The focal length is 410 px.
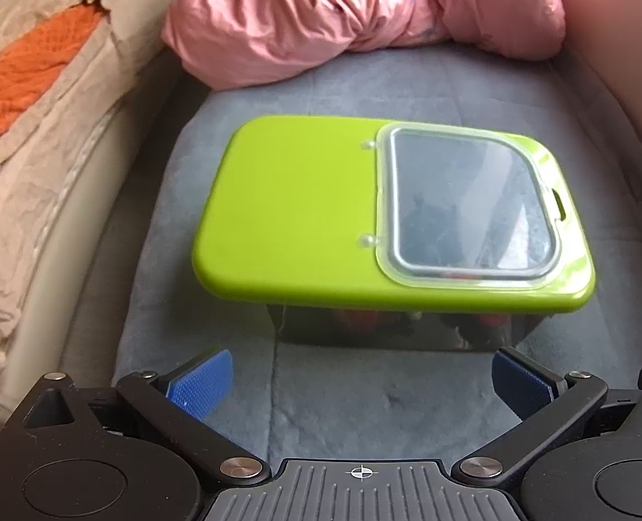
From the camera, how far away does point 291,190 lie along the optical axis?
38.2 centimetres

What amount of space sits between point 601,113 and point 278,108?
63.9 cm

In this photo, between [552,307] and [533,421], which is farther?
[552,307]

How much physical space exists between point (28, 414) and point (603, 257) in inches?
24.29

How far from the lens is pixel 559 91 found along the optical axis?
28.86 inches

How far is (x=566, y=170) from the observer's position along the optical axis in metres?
0.588

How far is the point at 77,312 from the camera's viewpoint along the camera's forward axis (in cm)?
80.5

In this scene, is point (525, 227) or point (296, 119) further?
point (296, 119)

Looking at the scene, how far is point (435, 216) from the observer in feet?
1.188

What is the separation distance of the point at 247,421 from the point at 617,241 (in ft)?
1.848

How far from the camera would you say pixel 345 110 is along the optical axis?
0.701m

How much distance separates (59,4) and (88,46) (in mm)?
135

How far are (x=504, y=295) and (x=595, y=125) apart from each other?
59.7 cm

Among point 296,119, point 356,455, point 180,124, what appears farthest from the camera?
point 180,124

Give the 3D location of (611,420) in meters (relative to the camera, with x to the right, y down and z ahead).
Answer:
(0.070, 0.040, 0.076)

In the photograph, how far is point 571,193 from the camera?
554 mm

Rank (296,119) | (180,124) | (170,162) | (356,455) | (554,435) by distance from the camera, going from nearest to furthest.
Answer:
(554,435)
(356,455)
(296,119)
(170,162)
(180,124)

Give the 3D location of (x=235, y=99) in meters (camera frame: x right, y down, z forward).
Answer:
(-0.168, -0.304, 0.724)

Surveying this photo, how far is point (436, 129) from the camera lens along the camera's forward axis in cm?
42.9

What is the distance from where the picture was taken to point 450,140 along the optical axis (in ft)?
1.374

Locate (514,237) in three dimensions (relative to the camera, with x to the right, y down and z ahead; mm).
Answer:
(178, -21, 348)

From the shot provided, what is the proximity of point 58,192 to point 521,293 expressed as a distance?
80.8cm

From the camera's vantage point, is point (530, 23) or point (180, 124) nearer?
point (530, 23)
